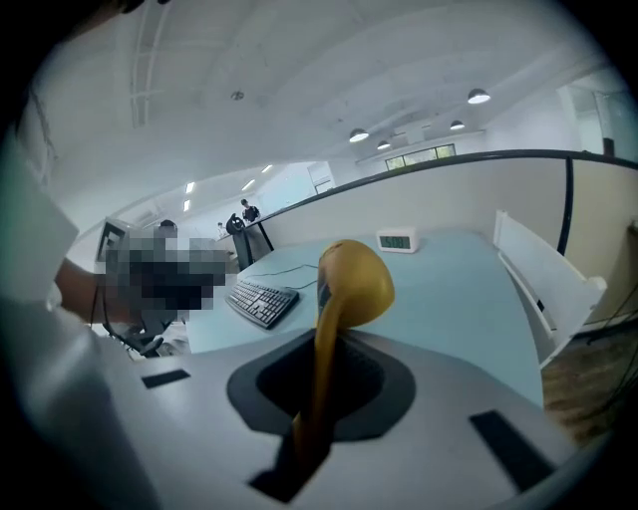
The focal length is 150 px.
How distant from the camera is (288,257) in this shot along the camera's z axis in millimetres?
842

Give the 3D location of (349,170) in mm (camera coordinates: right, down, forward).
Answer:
(875, -3062, 5207)

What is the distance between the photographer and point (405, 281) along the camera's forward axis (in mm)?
352

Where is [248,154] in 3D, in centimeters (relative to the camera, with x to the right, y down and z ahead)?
(-159.9, -200.7, 257.1)

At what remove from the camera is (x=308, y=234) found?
950 mm

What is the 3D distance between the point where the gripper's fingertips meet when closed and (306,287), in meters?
0.389

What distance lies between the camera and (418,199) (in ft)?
1.746

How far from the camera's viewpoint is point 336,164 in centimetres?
478.9

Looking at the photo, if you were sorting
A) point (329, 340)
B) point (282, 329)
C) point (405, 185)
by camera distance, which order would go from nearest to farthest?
point (329, 340)
point (282, 329)
point (405, 185)

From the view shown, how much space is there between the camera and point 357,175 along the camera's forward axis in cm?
549.2

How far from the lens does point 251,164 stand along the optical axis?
2707 millimetres

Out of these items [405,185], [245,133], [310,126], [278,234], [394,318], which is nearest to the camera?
[394,318]

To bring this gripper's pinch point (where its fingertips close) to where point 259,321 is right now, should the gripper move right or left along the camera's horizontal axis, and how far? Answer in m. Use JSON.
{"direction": "left", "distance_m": 0.177}

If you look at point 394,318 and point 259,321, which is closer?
point 394,318

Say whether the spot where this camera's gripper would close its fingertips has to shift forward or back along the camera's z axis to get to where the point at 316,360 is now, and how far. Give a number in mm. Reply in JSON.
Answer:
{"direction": "back", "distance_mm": 18}

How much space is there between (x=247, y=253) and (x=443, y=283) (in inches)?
48.21

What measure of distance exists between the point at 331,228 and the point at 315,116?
4.321m

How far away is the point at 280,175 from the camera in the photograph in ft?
17.242

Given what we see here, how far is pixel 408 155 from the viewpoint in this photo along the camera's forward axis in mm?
4981

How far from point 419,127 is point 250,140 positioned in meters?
5.672

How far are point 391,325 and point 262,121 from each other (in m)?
4.004

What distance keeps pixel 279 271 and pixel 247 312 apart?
28.7 centimetres

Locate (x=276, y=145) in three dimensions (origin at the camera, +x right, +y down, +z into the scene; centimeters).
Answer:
(-116.1, -248.7, 298.4)

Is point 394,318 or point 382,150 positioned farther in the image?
point 382,150

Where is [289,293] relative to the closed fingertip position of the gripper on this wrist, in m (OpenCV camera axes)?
(-0.107, 0.076, 0.342)

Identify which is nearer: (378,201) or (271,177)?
(378,201)

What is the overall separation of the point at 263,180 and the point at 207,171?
3.655m
